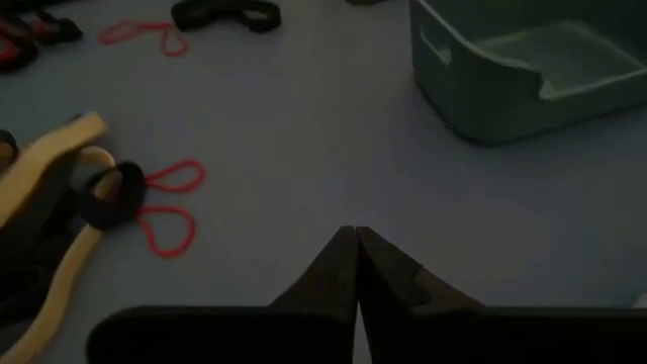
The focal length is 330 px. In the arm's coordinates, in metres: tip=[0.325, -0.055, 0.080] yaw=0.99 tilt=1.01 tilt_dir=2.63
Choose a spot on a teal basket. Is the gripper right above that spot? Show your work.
Teal basket: at (501, 62)
Going straight down, the gripper lands at: (365, 316)
Offset right in the image ≈ 0.083 m
Offset up in the image ≈ 0.108 m
Image right, in the arm's axes = (cos(yaw), sin(yaw)) = (cos(0.99), sin(0.99)) = (0.549, 0.836)
Image up, in the arm's axes = (-sin(yaw), cos(yaw)) = (-0.836, 0.549)
Move = offset right × image right + offset up × image up = 0.083 × (0.549, 0.836) + 0.108 × (-0.836, 0.549) = (-0.045, 0.129) m
New position = tip + move = (0.325, -0.055) + (-0.045, 0.129) = (0.280, 0.074) m
Length of the move = √((-0.045)² + 0.129²) = 0.137 m
Lined up (within 0.02 m)? 0.137 ≥ 0.02, so no
